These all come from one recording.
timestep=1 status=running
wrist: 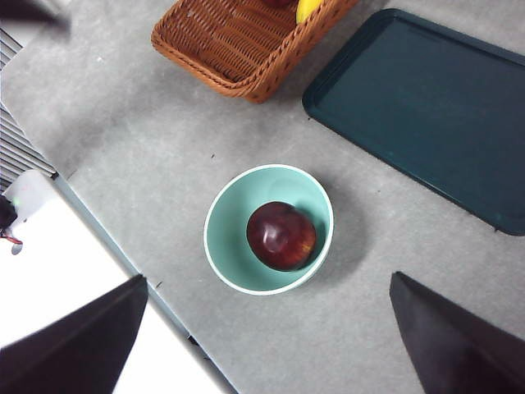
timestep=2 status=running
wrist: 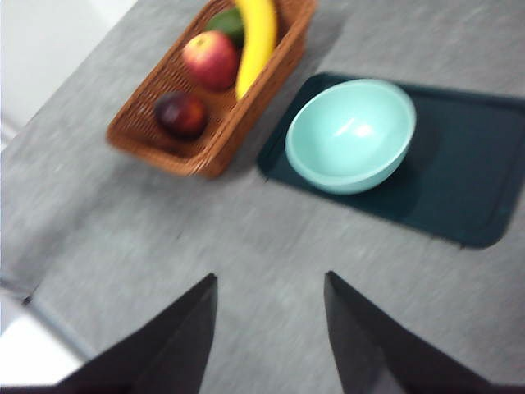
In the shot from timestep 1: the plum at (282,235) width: 6.4 centimeters
